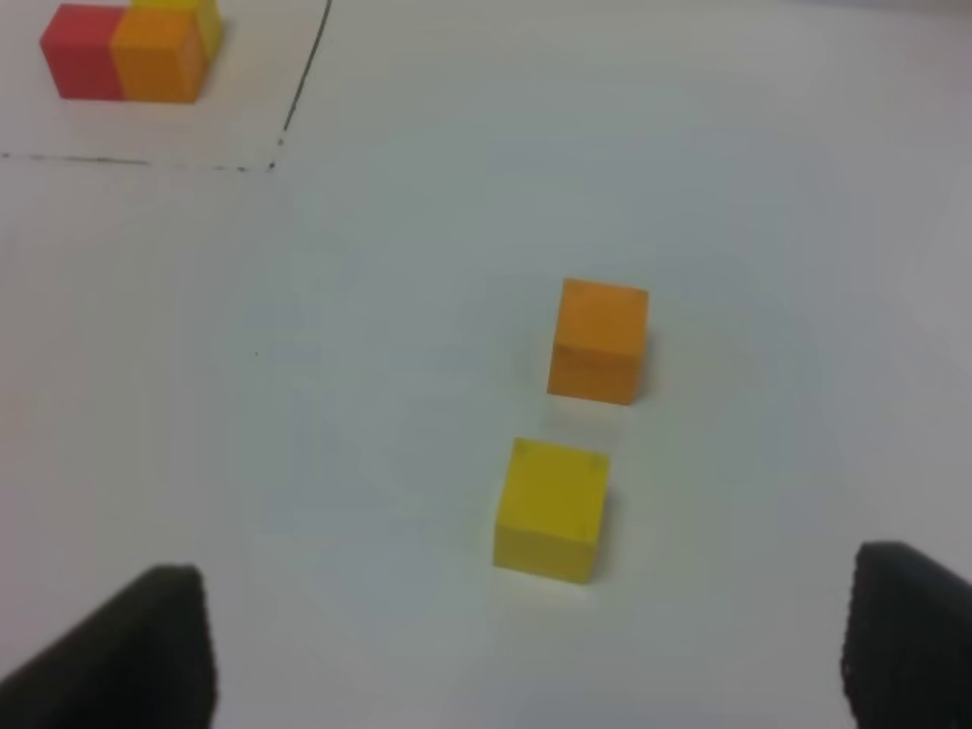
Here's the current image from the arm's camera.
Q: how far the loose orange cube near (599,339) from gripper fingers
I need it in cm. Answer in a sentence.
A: It's 30.3 cm.
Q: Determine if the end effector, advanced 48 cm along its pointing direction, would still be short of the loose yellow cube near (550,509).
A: No.
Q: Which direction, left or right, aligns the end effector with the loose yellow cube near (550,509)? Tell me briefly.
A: right
